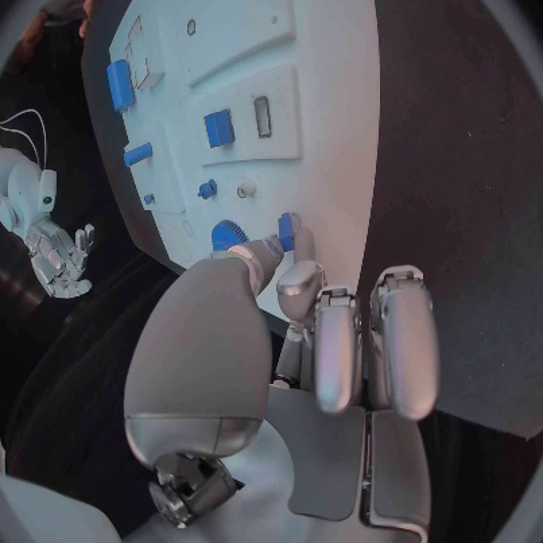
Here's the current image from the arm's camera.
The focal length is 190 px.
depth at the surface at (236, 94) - 12 centimetres
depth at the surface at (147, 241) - 46 centimetres
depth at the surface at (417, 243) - 11 centimetres
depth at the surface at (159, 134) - 19 centimetres
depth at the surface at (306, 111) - 11 centimetres
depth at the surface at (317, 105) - 10 centimetres
